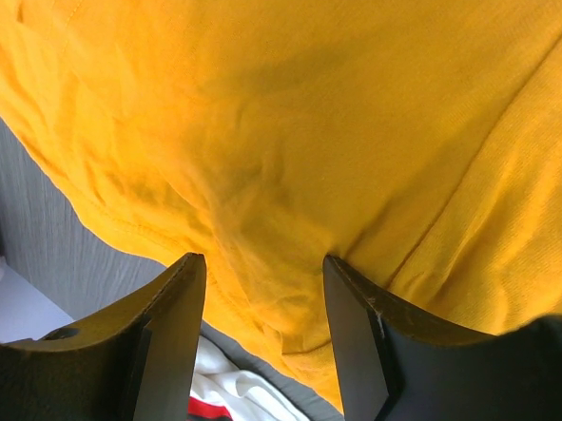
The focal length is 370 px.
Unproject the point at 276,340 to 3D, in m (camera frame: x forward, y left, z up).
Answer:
(0.160, 0.002, -0.056)

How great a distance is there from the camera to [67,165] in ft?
0.55

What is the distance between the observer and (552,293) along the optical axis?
0.11m

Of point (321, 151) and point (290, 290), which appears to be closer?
point (321, 151)

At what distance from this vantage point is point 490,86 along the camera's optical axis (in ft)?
0.30

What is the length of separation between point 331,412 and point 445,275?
15.7 centimetres

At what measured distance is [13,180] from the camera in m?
0.25

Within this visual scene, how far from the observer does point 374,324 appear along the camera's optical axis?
8.2 centimetres

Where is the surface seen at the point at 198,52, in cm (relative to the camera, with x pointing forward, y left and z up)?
(11.9, 2.6, 5.0)

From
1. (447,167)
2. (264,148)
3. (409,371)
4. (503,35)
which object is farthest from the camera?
(264,148)

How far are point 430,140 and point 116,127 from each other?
0.384ft

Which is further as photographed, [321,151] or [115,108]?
[115,108]

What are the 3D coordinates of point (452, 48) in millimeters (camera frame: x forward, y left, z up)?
(91, -41, 39)

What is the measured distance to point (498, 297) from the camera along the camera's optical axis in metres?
0.11

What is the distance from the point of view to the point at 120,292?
10.88 inches

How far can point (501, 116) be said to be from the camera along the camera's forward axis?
0.10 meters

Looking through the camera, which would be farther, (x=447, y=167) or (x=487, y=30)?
(x=447, y=167)

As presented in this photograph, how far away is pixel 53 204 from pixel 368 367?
237 mm

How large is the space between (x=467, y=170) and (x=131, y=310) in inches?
3.78

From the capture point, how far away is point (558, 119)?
89 mm

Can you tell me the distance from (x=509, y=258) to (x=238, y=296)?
0.10 metres

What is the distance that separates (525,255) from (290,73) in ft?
0.28

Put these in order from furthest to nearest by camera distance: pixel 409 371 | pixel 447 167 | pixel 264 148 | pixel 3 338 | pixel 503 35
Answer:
pixel 3 338, pixel 264 148, pixel 447 167, pixel 503 35, pixel 409 371
